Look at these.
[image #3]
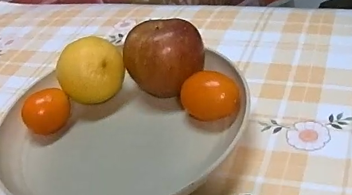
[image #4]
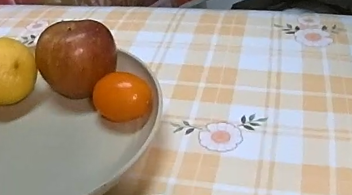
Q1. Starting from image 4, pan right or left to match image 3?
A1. left

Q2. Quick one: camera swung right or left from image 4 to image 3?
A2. left

